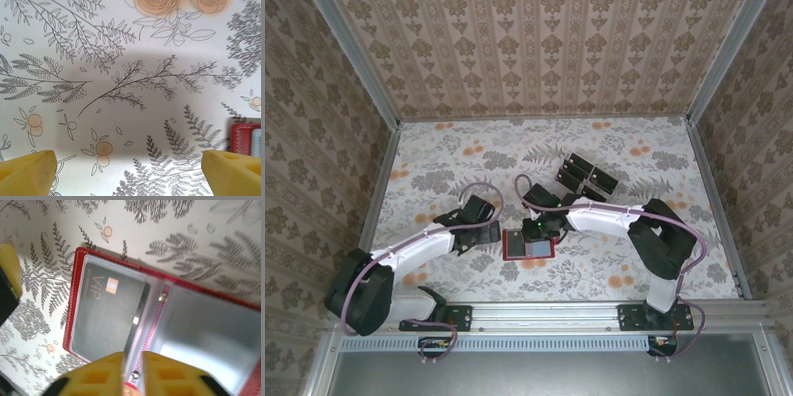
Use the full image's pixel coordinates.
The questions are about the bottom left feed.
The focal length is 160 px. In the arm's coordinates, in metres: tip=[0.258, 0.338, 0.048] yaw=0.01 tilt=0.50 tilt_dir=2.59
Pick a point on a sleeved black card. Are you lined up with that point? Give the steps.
Sleeved black card: pixel (110, 314)
Going straight down, the gripper lands at: (149, 338)
Error right in the picture ≈ -0.031 m
Error up in the picture ≈ 0.016 m
Picture right, in the arm's axes = (cos(yaw), sin(yaw)) = (cos(0.01), sin(0.01)) = (1.000, 0.010)
Picture up, in the arm's axes = (-sin(yaw), cos(yaw)) = (-0.010, 1.000)
Move = error right × picture right + error up × picture up = -0.031 × (1.000, 0.010) + 0.016 × (-0.010, 1.000) = (-0.031, 0.016) m
Target = tip + move = (0.258, 0.338) + (-0.031, 0.016) = (0.227, 0.354) m
Length of the move = √((-0.031)² + 0.016²) = 0.035 m
Lined up (within 0.02 m)? 0.035 ≥ 0.02, so no
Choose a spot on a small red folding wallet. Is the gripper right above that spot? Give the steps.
Small red folding wallet: pixel (71, 302)
Going straight down, the gripper lands at: (149, 338)
Error right in the picture ≈ -0.075 m
Error up in the picture ≈ 0.022 m
Picture right, in the arm's axes = (cos(yaw), sin(yaw)) = (cos(0.01), sin(0.01)) = (1.000, 0.010)
Picture up, in the arm's axes = (-sin(yaw), cos(yaw)) = (-0.010, 1.000)
Move = error right × picture right + error up × picture up = -0.075 × (1.000, 0.010) + 0.022 × (-0.010, 1.000) = (-0.075, 0.021) m
Target = tip + move = (0.258, 0.338) + (-0.075, 0.021) = (0.183, 0.359) m
Length of the move = √((-0.075)² + 0.021²) = 0.078 m
Lined up (within 0.02 m)? 0.078 ≥ 0.02, so no
